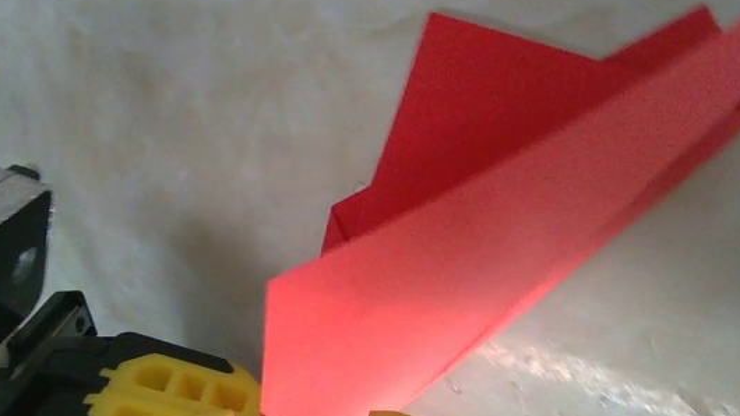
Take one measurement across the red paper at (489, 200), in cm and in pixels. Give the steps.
True span ≈ 5.9 cm
Edge pixels: (405, 98), (556, 281)
Span in the image = sqrt((556 - 405)^2 + (281 - 98)^2) = 237 px
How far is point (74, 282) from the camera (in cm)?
26.6
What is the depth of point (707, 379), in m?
0.12
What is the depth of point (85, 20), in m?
0.22
